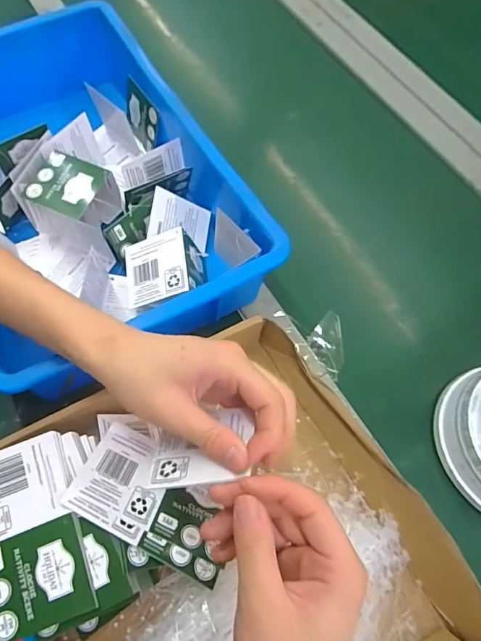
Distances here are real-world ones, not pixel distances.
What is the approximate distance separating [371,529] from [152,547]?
178 mm

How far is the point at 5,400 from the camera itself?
38.6 cm

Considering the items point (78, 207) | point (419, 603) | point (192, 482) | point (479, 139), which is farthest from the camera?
point (479, 139)

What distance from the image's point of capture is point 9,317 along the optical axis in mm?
289

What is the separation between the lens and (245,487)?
234 millimetres

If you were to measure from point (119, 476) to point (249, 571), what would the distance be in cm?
13.7

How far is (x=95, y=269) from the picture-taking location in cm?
41.1

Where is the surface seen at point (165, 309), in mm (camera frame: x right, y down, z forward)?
(-63, -8, 350)

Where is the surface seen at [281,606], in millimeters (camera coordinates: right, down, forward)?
(20, 148, 208)

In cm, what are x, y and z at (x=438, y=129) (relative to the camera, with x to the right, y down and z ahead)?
(25.1, -24.3, 60.2)

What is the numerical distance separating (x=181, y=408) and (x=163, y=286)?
0.17 meters

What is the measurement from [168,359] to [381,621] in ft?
0.87

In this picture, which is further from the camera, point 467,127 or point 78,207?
point 467,127

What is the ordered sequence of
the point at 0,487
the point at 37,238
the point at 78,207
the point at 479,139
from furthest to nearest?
1. the point at 479,139
2. the point at 37,238
3. the point at 78,207
4. the point at 0,487

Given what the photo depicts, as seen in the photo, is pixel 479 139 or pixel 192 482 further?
pixel 479 139

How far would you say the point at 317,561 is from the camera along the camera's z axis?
0.22 m

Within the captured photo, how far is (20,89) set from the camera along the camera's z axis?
53.9 centimetres

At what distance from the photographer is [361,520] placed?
0.34 m

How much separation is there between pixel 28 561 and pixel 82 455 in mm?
79

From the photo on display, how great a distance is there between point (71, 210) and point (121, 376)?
9.05 inches

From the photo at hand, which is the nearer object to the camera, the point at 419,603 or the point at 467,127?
the point at 419,603

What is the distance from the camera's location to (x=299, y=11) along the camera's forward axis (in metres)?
0.69

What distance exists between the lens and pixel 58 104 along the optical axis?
572 mm
